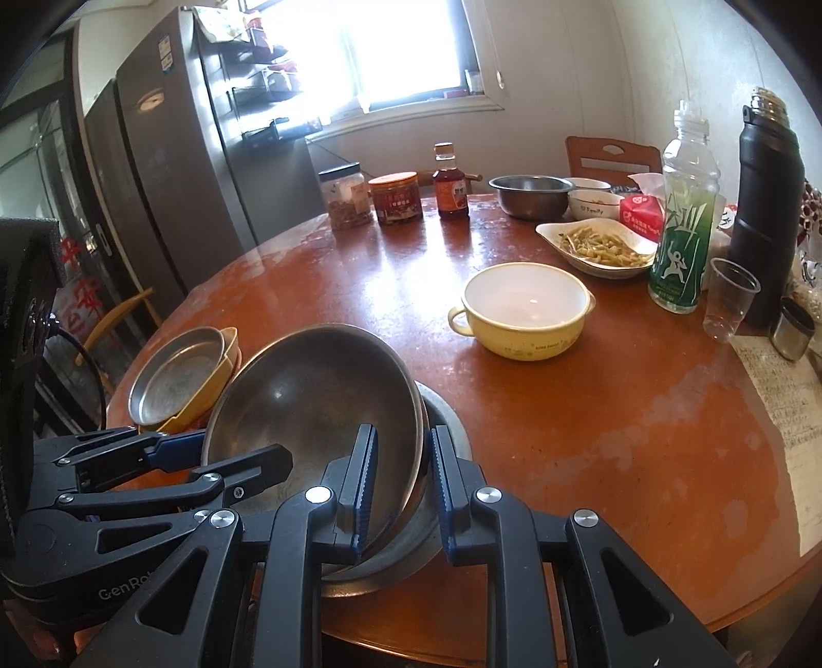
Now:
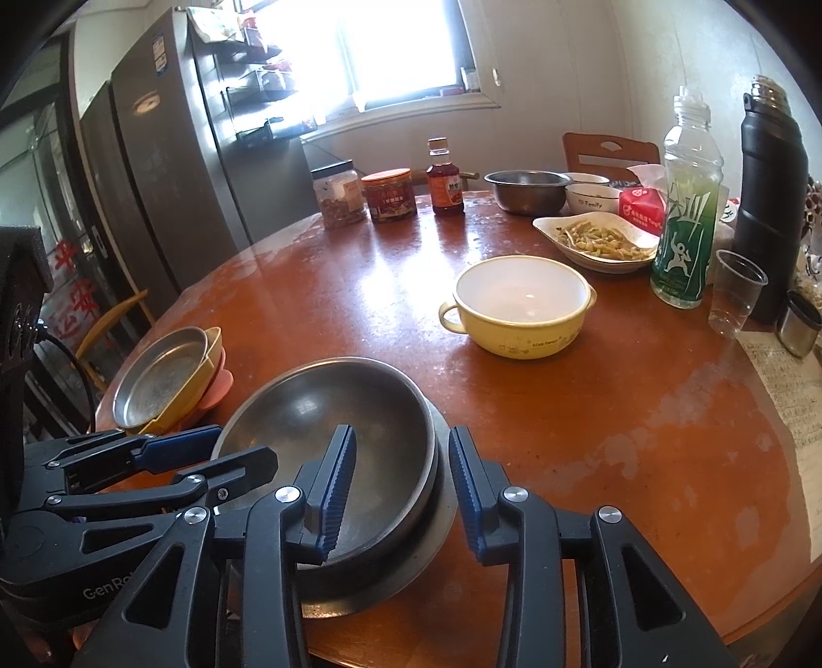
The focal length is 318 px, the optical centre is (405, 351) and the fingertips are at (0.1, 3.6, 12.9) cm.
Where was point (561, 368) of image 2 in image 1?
[562, 370]
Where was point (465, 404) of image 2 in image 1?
[474, 403]
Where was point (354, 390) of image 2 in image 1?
[364, 387]
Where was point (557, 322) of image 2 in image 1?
[558, 327]
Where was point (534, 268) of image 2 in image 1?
[537, 275]
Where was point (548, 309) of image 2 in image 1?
[550, 314]
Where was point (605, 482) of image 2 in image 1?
[601, 475]
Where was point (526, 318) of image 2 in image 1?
[530, 322]
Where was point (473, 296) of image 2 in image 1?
[480, 301]
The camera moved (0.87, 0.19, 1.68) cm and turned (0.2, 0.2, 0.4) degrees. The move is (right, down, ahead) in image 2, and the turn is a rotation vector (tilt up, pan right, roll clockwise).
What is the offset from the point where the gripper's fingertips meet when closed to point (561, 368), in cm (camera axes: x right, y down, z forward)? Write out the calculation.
Match in image 1: (562, 370)
Lens distortion: small
Corrected for the turn = (562, 370) rotated by (-0.2, -0.2, -0.4) degrees = (561, 370)
Shift in y = 370 − 368 = 2 px, too small to triangulate
Estimated depth ≈ 22.5 cm
Right of the camera ≈ 12.1 cm
Down from the camera ≈ 1.3 cm
From the fingertips = (right, down, depth) − fingertips = (12.1, 1.3, 22.5) − (0.1, 3.6, 12.9) = (12.0, -2.3, 9.6) cm
Between the fingers? no
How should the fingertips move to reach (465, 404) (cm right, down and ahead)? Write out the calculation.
Match in image 1: (474, 403)
Lens distortion: small
Corrected for the turn = (474, 403) rotated by (-0.2, -0.2, -0.4) degrees = (473, 404)
Shift in x = 473 − 465 = 8 px, too small to triangulate
Estimated depth ≈ 21.9 cm
Right of the camera = (x − centre x) × depth / focal length = (465 − 405) × 21.9 / 318 = 4.1 cm
Down from the camera = (y − centre y) × depth / focal length = (404 − 351) × 21.9 / 318 = 3.6 cm
From the fingertips = (right, down, depth) − fingertips = (4.1, 3.6, 21.9) − (0.1, 3.6, 12.9) = (4.0, 0.0, 9.0) cm
Between the fingers? no
